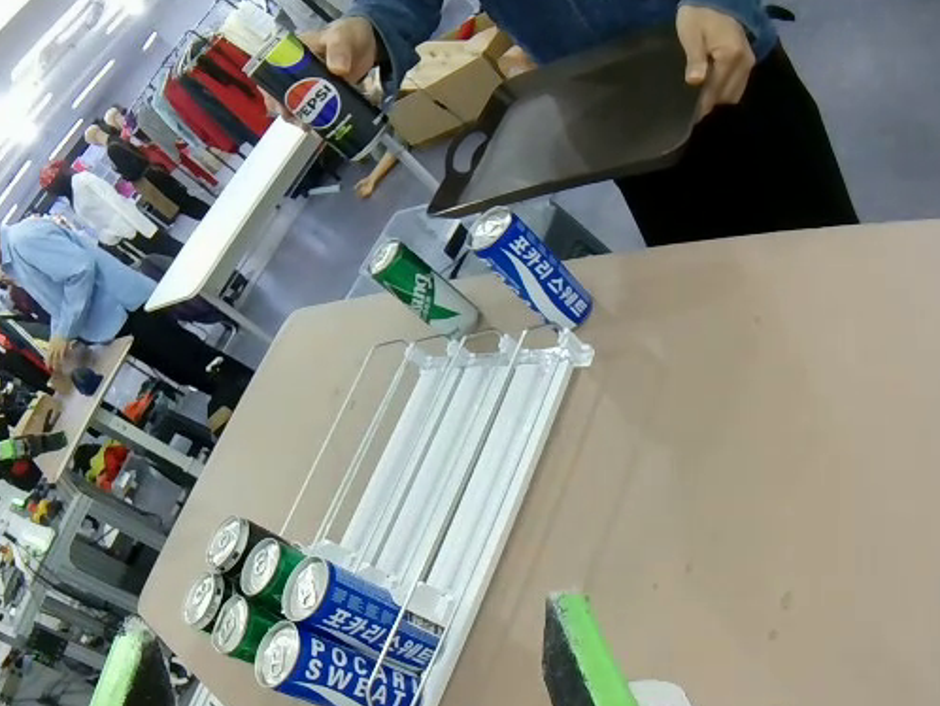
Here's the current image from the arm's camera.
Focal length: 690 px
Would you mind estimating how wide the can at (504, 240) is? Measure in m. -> 0.05 meters
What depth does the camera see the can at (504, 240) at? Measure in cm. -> 58 centimeters
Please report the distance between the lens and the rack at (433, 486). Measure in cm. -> 66 centimeters
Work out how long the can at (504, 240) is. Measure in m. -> 0.14 meters
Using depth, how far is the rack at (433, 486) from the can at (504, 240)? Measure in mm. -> 242 millimeters
